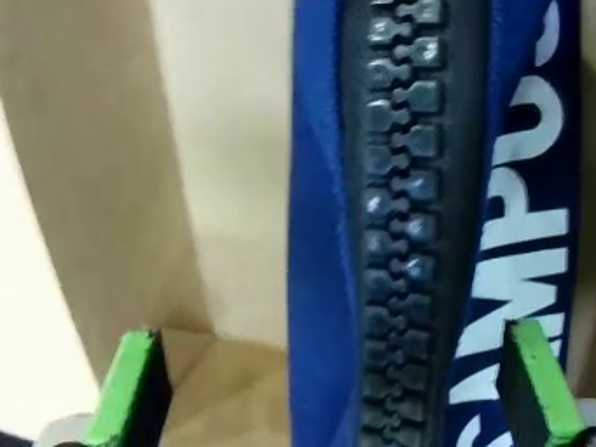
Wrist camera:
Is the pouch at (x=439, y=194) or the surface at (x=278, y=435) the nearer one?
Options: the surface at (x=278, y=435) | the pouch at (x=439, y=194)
the pouch at (x=439, y=194)
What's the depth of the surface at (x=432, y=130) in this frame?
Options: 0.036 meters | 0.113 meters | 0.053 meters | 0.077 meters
0.113 meters
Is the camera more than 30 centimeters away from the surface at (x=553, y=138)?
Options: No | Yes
No
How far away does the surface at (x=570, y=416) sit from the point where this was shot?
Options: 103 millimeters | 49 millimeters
103 millimeters
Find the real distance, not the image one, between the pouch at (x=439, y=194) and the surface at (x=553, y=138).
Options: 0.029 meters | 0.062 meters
0.062 meters
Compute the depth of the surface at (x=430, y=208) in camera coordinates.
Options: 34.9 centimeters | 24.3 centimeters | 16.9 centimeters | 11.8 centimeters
11.8 centimeters
